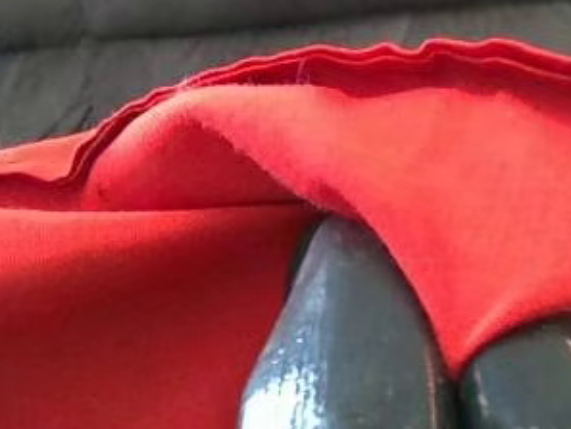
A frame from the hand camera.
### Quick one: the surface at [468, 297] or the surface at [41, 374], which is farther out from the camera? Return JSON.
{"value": "surface at [41, 374]"}

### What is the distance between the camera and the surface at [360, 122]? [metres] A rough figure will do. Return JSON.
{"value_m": 0.08}

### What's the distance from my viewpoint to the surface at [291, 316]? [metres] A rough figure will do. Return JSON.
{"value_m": 0.06}

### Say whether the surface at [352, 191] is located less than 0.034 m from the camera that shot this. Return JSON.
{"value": false}

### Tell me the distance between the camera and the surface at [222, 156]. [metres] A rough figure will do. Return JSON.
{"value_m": 0.09}

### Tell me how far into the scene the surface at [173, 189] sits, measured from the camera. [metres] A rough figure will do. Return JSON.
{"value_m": 0.09}

